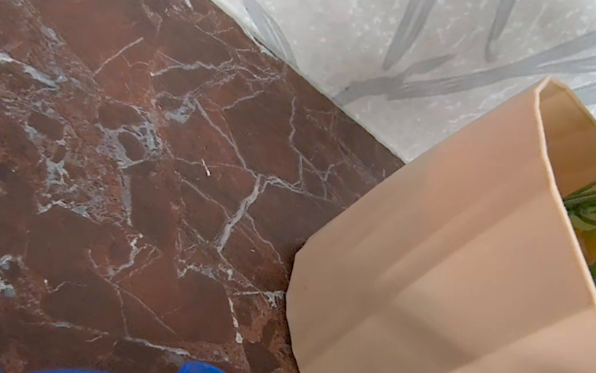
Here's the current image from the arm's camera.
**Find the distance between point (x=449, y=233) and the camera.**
Estimated at 25.5 centimeters.

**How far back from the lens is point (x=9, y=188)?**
The camera is 23.1 centimeters from point (x=9, y=188).

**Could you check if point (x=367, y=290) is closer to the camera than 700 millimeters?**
Yep.

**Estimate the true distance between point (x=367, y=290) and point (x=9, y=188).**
roughly 20.1 centimeters

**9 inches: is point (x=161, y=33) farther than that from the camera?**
Yep.

